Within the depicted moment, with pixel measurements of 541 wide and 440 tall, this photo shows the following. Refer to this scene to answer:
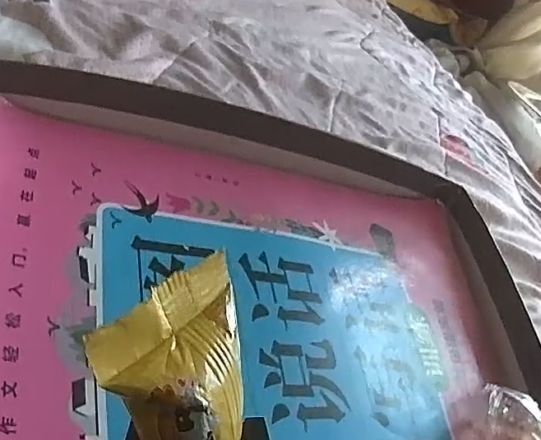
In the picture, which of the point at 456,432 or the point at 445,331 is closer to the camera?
the point at 456,432

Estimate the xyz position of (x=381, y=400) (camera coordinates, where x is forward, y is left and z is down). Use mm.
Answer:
(213, -51, 79)

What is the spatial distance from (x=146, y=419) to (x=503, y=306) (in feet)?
0.869

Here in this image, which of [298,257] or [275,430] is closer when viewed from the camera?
[275,430]

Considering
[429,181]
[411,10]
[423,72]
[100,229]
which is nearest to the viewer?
[100,229]

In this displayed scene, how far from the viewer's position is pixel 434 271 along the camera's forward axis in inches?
11.72

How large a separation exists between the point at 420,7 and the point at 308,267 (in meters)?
1.636

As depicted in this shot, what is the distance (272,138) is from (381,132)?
0.176m

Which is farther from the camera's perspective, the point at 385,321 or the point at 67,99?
the point at 385,321

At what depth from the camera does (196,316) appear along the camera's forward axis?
0.097 m

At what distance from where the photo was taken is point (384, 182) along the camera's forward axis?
1.040ft

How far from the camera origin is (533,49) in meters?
1.495

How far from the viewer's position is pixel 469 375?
0.255m

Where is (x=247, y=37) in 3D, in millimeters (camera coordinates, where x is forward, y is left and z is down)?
(430, 17, -162)

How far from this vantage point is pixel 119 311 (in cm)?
18.0

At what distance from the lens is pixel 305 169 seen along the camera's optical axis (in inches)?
11.52

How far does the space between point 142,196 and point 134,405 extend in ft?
0.492

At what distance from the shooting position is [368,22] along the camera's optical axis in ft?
2.390

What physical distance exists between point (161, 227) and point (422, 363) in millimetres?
144

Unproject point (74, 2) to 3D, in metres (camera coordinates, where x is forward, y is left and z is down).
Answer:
(0.329, 0.135, -0.164)

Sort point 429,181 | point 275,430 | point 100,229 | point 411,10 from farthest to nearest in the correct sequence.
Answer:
point 411,10, point 429,181, point 100,229, point 275,430

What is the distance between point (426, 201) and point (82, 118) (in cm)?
22.1

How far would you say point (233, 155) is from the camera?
0.272 meters
